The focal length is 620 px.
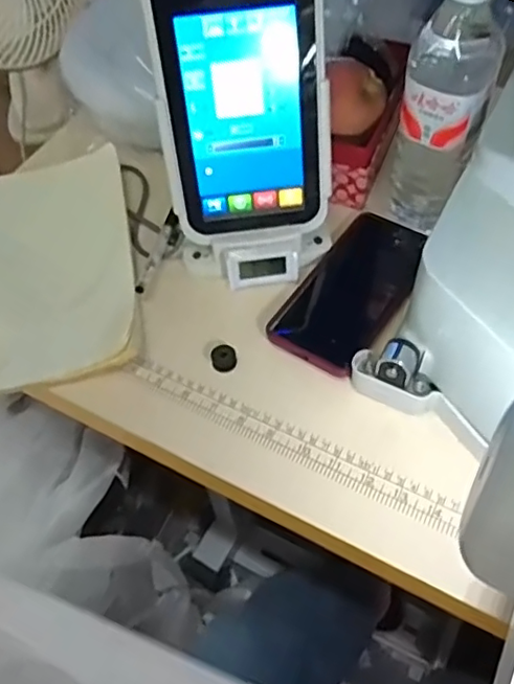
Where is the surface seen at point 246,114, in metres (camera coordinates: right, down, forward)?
(-0.008, -0.177, 0.481)

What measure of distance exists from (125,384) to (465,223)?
0.28m

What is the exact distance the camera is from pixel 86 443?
0.77 meters

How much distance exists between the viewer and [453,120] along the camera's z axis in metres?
0.46

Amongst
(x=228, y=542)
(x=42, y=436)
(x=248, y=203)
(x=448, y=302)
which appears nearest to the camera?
(x=448, y=302)

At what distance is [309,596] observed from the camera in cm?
63.1

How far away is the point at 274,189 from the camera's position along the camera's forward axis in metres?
0.52

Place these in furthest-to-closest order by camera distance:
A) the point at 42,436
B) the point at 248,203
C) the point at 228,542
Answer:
the point at 228,542, the point at 42,436, the point at 248,203

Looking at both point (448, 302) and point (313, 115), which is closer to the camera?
point (448, 302)

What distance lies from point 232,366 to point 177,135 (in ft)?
0.61

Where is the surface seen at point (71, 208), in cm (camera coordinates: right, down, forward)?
(-17.7, -12.7, 59.2)

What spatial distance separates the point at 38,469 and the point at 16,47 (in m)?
0.47

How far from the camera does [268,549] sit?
1.09 m

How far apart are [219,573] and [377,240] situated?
25.39 inches

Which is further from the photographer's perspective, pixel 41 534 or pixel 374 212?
pixel 41 534

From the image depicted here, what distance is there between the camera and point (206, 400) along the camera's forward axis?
48.8 centimetres

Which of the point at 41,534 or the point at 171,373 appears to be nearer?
the point at 171,373

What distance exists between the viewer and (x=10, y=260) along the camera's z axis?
57.5 cm

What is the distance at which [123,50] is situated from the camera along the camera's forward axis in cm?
56.7

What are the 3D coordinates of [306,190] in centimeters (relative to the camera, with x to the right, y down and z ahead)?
(4.1, -12.7, 51.8)

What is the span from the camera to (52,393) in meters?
0.49

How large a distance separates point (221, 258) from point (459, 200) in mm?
209

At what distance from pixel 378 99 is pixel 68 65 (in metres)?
0.32
